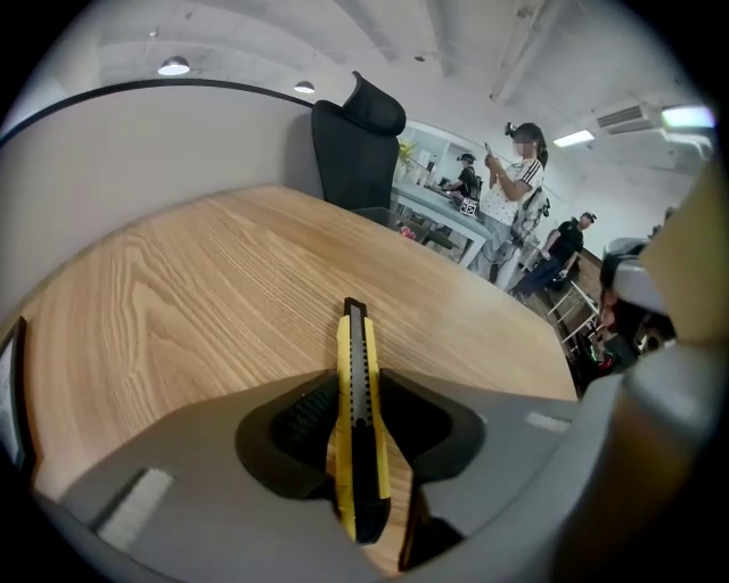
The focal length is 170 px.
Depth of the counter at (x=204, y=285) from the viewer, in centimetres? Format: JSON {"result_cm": 14}
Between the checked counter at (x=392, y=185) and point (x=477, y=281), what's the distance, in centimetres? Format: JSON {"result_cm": null}
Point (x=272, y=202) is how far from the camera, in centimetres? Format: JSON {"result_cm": 32}
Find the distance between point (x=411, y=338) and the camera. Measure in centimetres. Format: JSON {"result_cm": 16}
